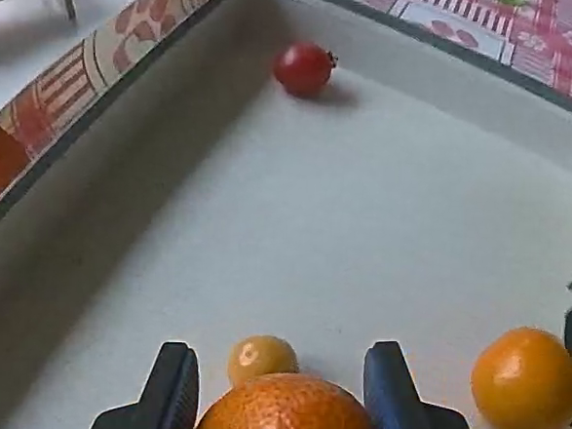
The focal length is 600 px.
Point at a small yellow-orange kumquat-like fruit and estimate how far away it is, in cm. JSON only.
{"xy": [262, 357], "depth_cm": 15.9}
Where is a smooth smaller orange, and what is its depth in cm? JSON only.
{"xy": [526, 381], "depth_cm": 15.6}
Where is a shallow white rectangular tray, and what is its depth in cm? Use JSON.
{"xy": [520, 98], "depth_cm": 25.4}
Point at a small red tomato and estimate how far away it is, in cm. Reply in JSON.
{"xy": [304, 69], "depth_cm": 25.1}
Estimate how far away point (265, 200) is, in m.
0.221
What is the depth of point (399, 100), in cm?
27.2
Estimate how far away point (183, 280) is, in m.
0.194
